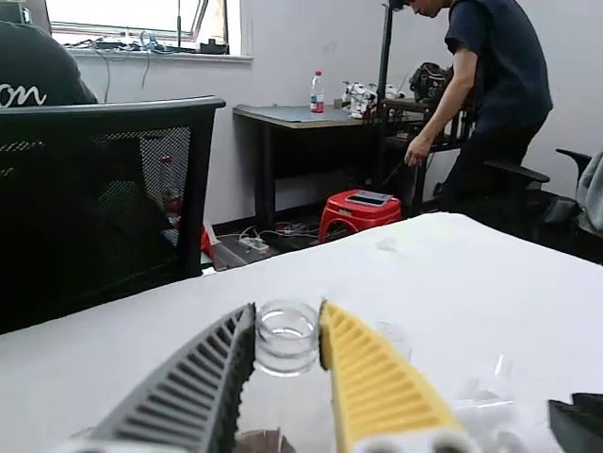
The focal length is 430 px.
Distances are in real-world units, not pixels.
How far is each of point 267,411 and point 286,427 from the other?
0.016m

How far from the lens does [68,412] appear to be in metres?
0.257

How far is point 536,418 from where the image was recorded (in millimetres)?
280

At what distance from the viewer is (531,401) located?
29.2 centimetres

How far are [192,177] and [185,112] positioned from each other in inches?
3.31

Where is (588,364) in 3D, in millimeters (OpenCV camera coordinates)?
(228, 109, 330)

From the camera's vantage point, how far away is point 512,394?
0.296 metres

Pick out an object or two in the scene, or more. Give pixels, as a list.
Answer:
- uncapped bottle (286, 337)

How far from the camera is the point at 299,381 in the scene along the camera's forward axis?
11.25 inches

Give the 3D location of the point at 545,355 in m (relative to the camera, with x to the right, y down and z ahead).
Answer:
(0.196, 0.103, 0.334)

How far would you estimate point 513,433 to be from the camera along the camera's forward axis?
0.881 ft

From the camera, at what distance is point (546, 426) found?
0.276 metres

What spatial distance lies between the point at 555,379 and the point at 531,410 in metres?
0.042

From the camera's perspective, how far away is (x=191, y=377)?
9.1cm

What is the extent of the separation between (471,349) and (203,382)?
0.291m
